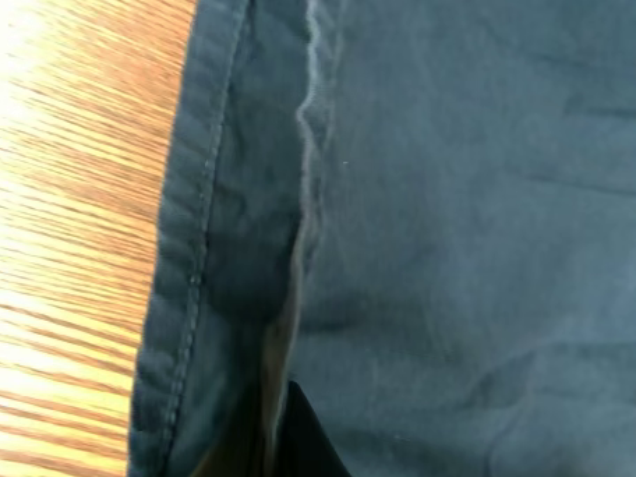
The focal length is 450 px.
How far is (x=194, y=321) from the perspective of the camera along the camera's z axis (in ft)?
0.462

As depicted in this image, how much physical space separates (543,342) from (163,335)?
14.9 centimetres

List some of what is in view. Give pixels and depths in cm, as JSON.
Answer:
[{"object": "stitched hem", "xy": [198, 257], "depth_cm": 14.0}]

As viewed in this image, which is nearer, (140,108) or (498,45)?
(140,108)

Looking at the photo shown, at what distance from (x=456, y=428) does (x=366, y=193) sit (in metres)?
0.101

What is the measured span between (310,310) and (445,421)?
0.243ft

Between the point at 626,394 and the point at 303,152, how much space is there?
18.3 centimetres

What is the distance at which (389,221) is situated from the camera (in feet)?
0.527

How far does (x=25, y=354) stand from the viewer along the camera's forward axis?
13.1 cm

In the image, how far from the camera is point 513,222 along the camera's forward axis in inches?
7.07

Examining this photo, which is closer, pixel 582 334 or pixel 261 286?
pixel 261 286

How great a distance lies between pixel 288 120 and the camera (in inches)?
5.73

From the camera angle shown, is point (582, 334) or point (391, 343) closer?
point (391, 343)

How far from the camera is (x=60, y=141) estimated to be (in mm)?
124

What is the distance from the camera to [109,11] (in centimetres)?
12.3

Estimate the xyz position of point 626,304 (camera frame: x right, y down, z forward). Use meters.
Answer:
(0.131, 0.028, 0.204)

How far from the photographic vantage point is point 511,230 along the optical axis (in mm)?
180

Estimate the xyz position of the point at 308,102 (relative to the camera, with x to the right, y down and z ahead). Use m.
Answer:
(-0.003, -0.044, 0.147)
